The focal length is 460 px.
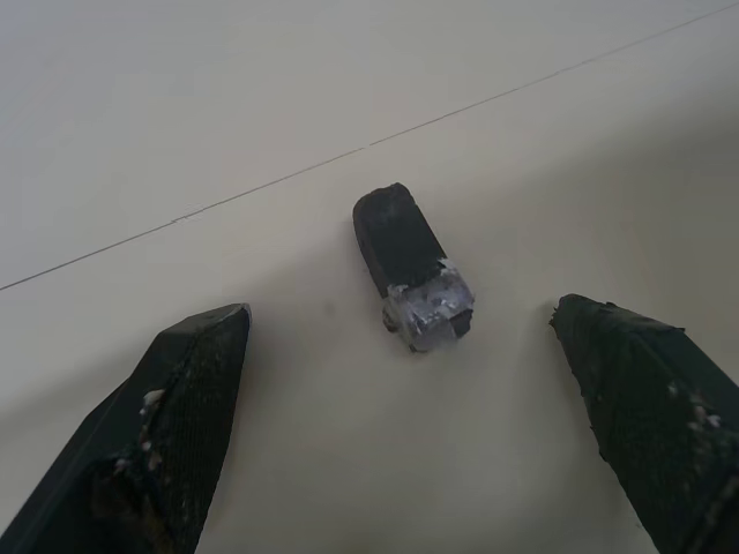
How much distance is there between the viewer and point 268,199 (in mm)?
121

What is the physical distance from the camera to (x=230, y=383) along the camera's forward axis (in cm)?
8.5

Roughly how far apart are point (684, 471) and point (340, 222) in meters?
0.09

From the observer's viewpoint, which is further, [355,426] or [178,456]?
[355,426]

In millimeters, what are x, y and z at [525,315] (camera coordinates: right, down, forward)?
(36, 9, 105)

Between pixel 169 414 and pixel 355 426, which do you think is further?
pixel 355 426

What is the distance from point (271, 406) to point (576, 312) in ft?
0.21

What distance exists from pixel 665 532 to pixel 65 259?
135mm

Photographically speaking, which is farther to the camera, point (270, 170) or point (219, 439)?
point (270, 170)

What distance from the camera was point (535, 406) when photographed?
96 millimetres

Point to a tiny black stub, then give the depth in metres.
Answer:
[410,271], 0.092 metres

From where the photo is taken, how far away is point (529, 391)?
98 mm

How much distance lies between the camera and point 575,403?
0.10 meters

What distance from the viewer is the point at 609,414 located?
7.9cm

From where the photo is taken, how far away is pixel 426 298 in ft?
0.29

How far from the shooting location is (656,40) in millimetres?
152

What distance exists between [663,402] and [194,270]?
0.10 metres

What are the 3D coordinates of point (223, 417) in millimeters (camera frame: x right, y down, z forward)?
(-26, 25, 81)
